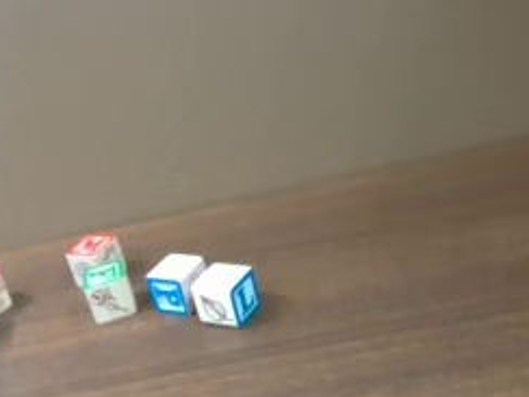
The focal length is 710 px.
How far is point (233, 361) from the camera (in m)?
0.43
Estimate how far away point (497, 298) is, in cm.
42.9
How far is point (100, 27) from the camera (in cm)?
56.9
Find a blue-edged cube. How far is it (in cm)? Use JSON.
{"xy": [178, 267], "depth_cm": 48.8}
